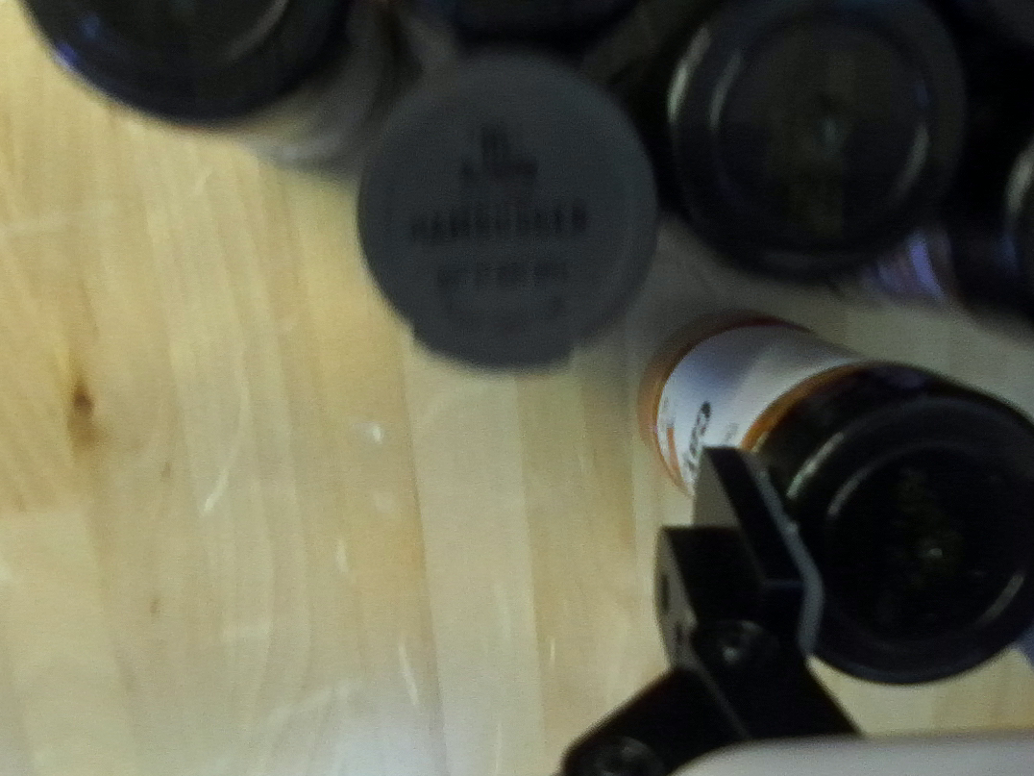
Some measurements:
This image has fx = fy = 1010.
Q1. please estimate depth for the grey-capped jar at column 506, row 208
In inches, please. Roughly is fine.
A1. 5 in.

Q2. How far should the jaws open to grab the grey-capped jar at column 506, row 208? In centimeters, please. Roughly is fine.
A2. 4 cm.

